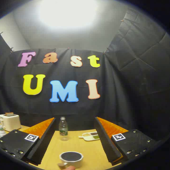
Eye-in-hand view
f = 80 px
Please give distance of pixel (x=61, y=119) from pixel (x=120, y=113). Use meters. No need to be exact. Roughly 0.63 m.
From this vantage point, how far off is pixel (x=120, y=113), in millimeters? About 744 mm.
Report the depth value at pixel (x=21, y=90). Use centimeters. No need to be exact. 71 cm, roughly.
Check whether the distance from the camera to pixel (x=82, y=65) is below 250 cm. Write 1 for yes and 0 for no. 1
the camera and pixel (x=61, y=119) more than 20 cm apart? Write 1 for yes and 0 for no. 1
